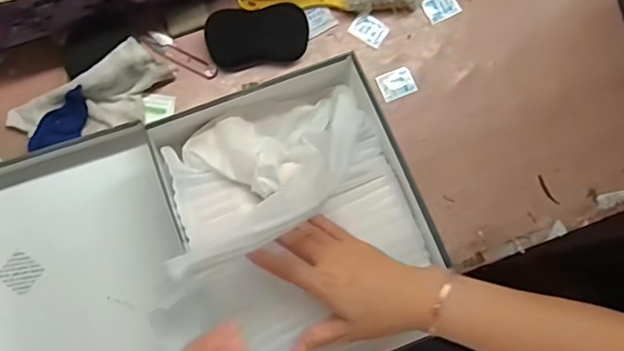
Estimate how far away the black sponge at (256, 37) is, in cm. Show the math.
Edge pixels: (205, 41), (309, 31)
Real span ≈ 13.2 cm
Span in the image = sqrt((309 - 205)^2 + (41 - 31)^2) = 104 px
Focal length ≈ 540 px
Distance = focal length * real span / span in the image = 540 * 13.2 / 104 = 68.5 cm
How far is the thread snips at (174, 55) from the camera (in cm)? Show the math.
Edge pixels: (145, 33), (215, 78)
Real span ≈ 10.6 cm
Span in the image = sqrt((215 - 145)^2 + (78 - 33)^2) = 83 px
Distance = focal length * real span / span in the image = 540 * 10.6 / 83 = 69.0 cm
